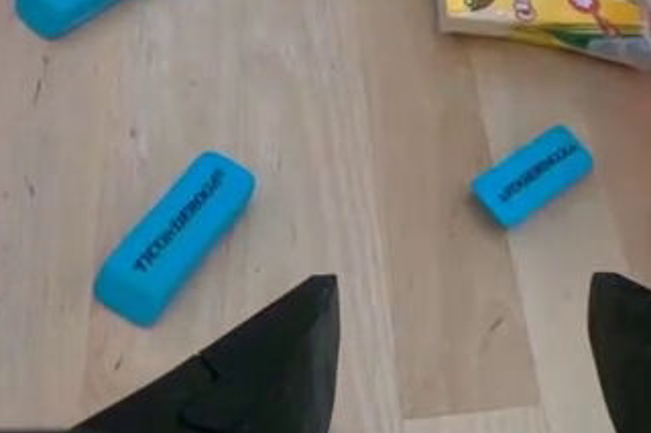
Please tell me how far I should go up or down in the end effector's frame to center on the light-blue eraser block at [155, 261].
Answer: Down 4 cm
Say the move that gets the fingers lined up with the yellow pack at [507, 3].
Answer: Right 3 cm / up 3 cm
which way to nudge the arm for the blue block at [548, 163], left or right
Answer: Right
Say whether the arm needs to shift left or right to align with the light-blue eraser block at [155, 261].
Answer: Left
